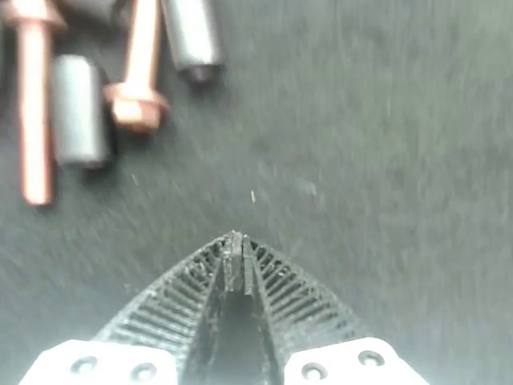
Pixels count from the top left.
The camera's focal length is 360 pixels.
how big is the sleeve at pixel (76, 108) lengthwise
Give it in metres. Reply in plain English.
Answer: I'd guess 0.041 meters.
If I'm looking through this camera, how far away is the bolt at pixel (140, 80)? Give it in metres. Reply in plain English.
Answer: 0.134 meters, roughly.
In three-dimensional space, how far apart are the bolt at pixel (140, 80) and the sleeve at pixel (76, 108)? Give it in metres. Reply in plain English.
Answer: roughly 0.025 meters
